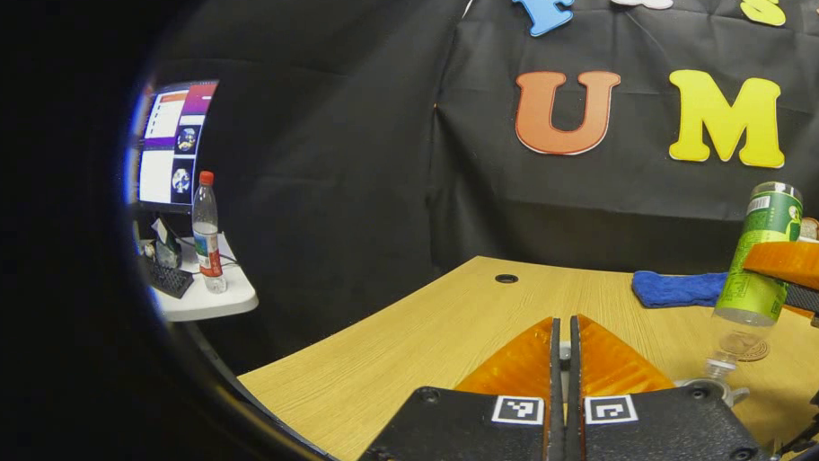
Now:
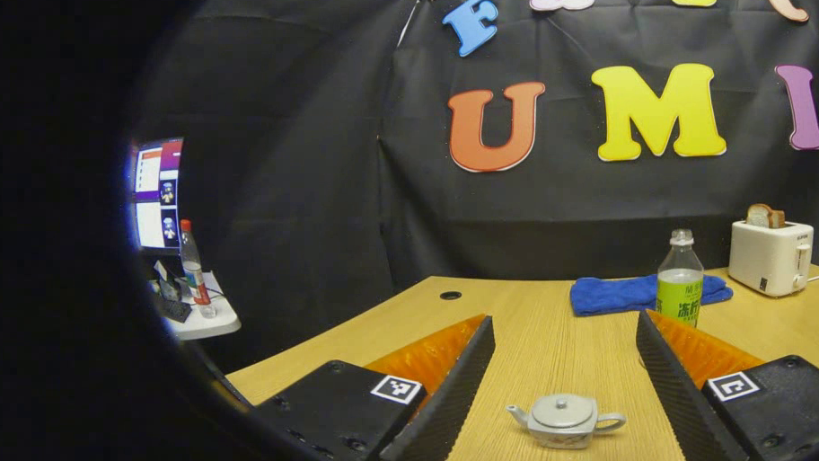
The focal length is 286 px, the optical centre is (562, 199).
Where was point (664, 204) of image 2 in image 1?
[725, 207]
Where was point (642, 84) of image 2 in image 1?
[716, 90]
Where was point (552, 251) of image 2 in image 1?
[612, 241]
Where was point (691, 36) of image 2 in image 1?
[761, 52]
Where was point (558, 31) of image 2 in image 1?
[636, 26]
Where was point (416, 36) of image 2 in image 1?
[482, 10]
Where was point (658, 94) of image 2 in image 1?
[730, 103]
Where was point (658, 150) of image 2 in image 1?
[725, 156]
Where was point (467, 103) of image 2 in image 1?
[538, 83]
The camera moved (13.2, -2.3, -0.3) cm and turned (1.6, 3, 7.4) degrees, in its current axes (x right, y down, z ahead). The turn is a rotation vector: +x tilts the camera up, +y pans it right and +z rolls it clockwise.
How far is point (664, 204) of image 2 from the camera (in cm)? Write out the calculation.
Match in image 1: (725, 207)
Lens distortion: too large to triangulate
Depth ≈ 67.8 cm
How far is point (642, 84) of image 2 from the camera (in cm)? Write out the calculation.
Match in image 1: (716, 90)
Lens distortion: too large to triangulate
Depth ≈ 70.6 cm
